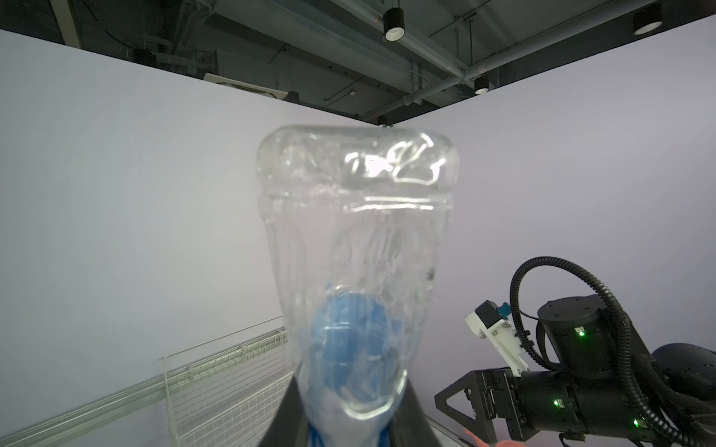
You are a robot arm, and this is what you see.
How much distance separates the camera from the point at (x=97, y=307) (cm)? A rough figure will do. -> It's 42 cm away.
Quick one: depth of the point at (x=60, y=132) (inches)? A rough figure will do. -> 15 in or so.
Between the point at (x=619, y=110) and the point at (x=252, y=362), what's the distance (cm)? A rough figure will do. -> Best guess: 92 cm.
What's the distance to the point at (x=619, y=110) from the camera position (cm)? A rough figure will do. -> Maybe 50 cm.
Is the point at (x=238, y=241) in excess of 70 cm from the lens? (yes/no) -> No
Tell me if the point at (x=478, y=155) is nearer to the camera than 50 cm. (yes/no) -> No
